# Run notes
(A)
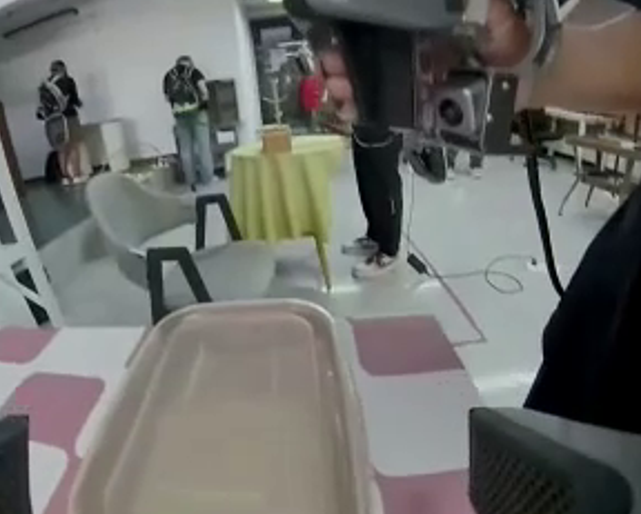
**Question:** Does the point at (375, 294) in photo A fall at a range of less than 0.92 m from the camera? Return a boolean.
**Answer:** false

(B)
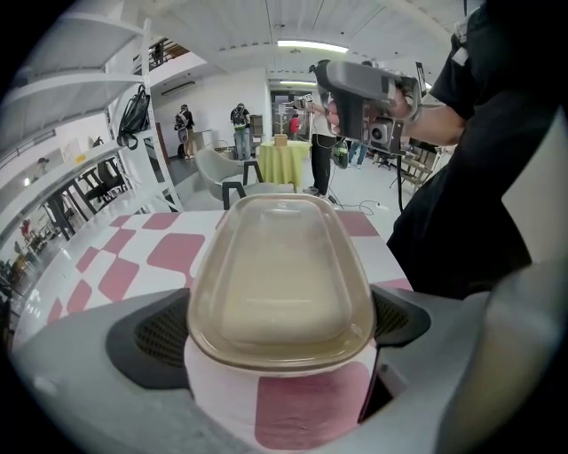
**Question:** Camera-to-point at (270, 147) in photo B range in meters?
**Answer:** 1.26 m

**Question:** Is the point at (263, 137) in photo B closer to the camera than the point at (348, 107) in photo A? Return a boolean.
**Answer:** false

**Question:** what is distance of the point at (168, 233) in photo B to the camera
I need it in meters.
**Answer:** 0.19 m

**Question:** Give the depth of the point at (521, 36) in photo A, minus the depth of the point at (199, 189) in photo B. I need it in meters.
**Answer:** -2.07 m

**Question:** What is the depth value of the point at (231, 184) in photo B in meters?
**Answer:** 0.71 m

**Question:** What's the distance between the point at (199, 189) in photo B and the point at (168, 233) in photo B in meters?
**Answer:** 2.55 m

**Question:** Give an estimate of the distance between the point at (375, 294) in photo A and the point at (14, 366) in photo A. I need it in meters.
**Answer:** 1.66 m

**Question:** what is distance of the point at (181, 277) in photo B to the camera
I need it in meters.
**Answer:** 0.13 m

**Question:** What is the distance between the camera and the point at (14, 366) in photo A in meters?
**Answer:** 0.22 m

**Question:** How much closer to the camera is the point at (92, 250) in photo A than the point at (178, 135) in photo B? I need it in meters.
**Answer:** 0.78 m

